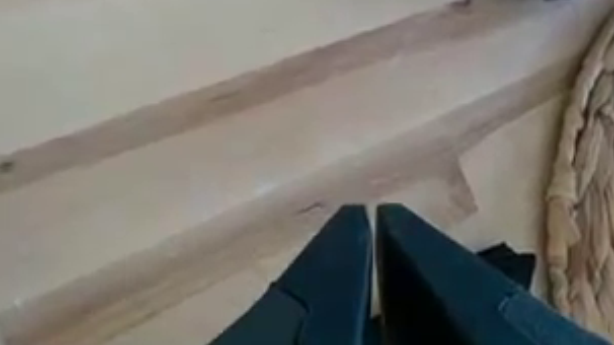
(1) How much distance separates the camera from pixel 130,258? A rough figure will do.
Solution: 21 centimeters.
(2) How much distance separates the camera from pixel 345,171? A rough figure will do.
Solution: 24 centimeters.
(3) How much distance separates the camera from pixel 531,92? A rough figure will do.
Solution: 29 centimeters.
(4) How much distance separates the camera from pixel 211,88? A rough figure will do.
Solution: 23 centimeters.
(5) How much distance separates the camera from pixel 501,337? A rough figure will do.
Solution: 6 centimeters.
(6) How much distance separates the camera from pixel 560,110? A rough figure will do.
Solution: 30 centimeters.
